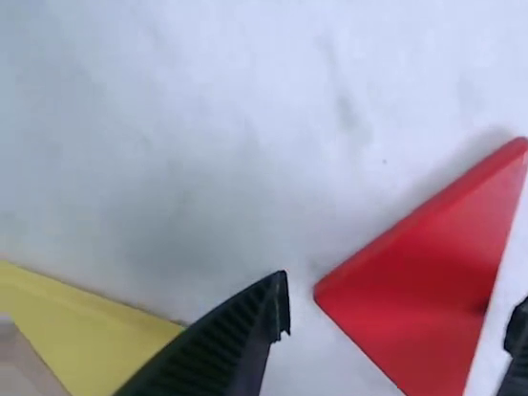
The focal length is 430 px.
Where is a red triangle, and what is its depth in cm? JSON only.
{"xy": [411, 297], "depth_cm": 11.9}
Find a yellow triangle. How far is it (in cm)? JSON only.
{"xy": [94, 340], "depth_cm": 13.0}
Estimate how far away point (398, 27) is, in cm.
9.9
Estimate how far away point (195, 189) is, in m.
0.119
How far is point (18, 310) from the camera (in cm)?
12.8
